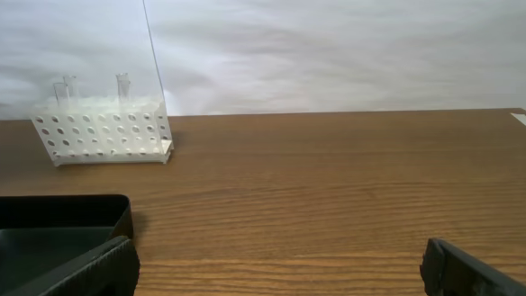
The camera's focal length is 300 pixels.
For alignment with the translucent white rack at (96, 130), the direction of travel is left.
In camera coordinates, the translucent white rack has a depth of 44 centimeters.
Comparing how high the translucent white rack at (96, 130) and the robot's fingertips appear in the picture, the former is higher.
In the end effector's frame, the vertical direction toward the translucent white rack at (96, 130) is down.
